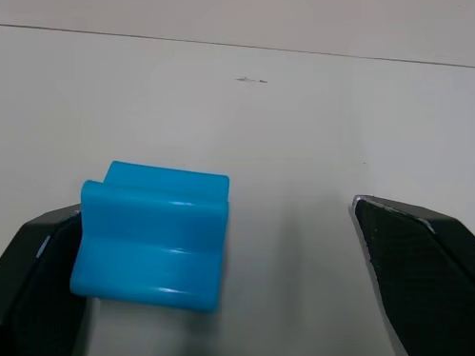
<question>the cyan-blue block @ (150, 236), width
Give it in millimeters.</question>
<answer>I'd estimate 30 millimeters.</answer>
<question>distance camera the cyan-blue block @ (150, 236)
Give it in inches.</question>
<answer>The depth is 3.1 inches.</answer>
